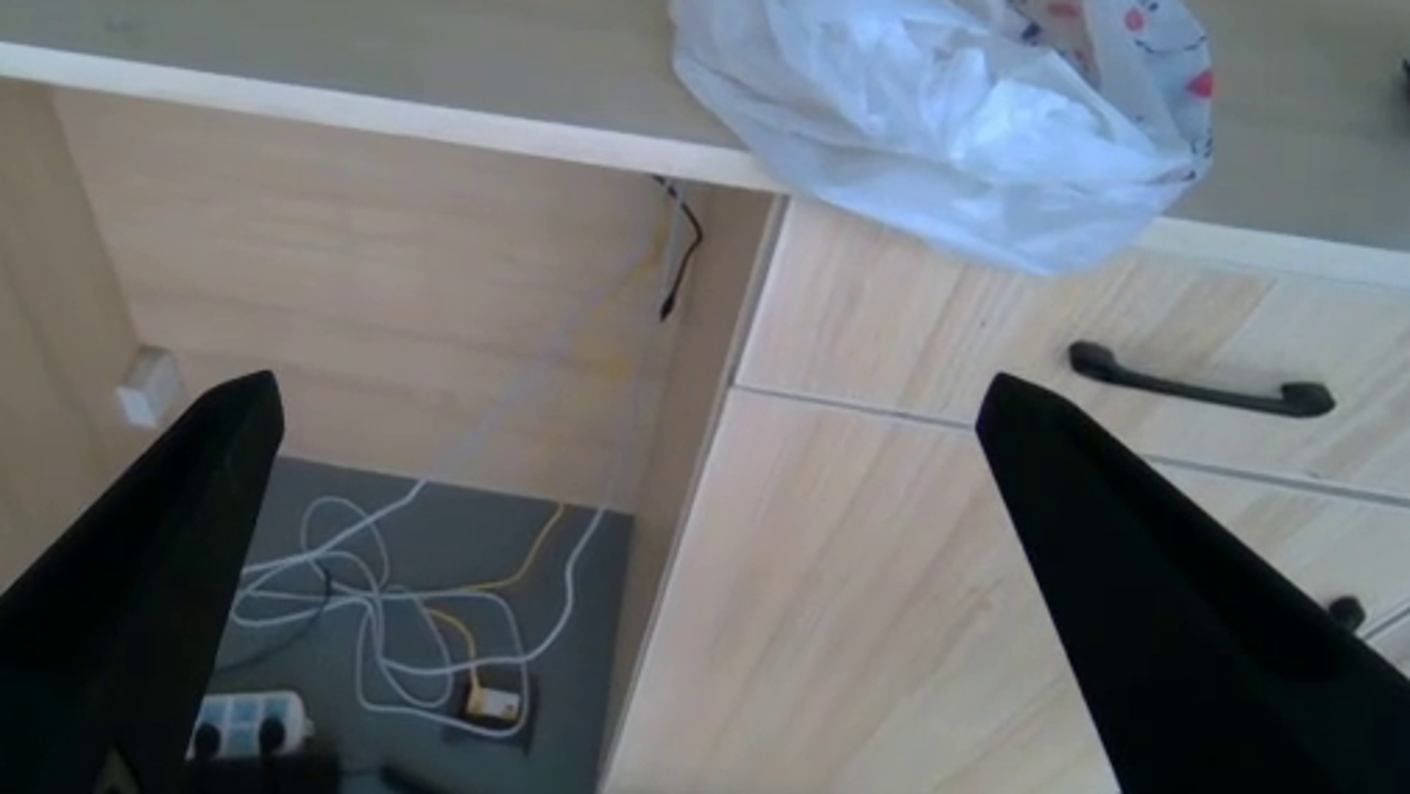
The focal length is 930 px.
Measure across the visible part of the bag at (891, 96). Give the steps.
Physical size ≈ 23.8 cm
Edge pixels: (698, 96), (1210, 96)
Apparent size = 1210 - 698 = 512 px
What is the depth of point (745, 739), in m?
0.85
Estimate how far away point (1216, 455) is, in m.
0.50
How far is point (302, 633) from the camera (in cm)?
122.1
